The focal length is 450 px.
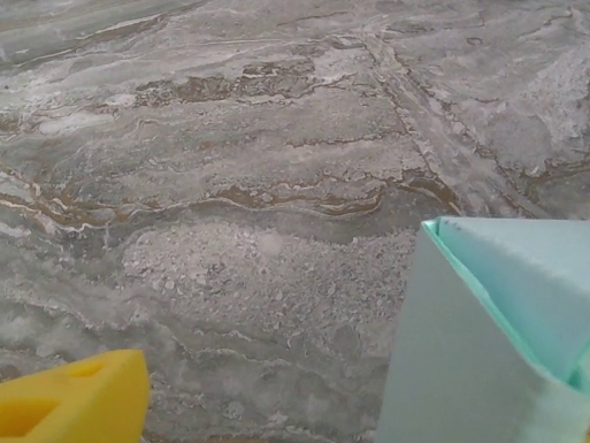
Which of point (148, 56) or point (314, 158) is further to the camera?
point (148, 56)

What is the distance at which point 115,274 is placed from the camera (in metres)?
0.19

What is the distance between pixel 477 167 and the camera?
0.26 metres

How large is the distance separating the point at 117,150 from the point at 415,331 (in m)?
0.20

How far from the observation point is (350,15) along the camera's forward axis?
1.180 feet

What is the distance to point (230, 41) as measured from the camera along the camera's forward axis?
12.47 inches

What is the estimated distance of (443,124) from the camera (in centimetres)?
27.6

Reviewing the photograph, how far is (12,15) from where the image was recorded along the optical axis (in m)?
0.32

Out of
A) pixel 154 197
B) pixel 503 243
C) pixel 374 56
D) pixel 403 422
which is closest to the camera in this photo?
pixel 503 243

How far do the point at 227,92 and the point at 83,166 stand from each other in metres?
0.10

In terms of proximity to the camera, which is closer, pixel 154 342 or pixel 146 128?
pixel 154 342

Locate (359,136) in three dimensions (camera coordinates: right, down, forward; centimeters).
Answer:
(3.7, -5.0, 26.2)

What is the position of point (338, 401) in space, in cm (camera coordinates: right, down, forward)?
(1.6, 6.5, 16.5)

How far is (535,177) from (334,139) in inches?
4.49

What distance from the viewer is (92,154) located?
0.23m

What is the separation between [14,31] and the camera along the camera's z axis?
0.988 feet

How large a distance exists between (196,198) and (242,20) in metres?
0.18

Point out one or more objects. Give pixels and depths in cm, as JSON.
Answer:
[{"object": "folded blue wall", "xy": [484, 356], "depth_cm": 6.4}]
